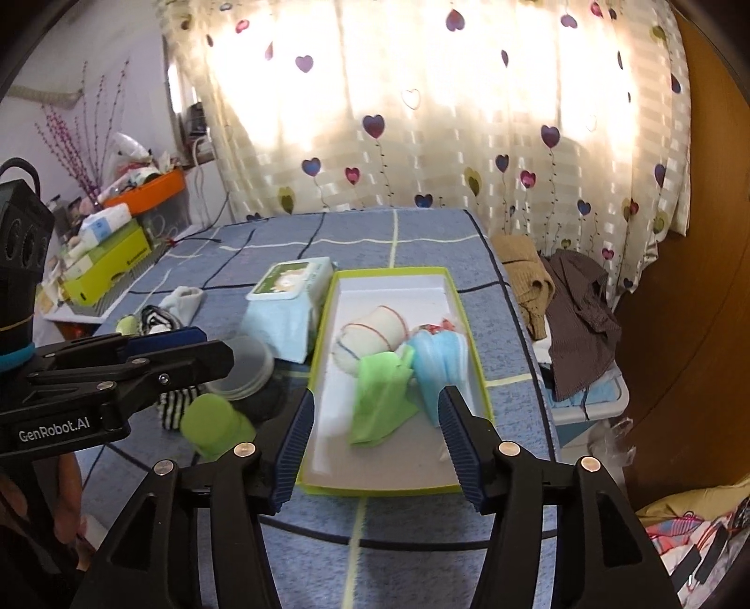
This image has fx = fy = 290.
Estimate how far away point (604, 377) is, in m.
0.57
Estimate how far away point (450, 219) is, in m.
0.57
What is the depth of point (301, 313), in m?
0.29
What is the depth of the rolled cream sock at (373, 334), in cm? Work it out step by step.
Physical size ~ 8.2 cm
Edges: (334, 362), (401, 315)
Size in pixels = sqrt((401 - 334)**2 + (362 - 315)**2) = 82 px
Distance = focal length * physical size / size in pixels = 290 * 8.2 / 82 = 29.0 cm
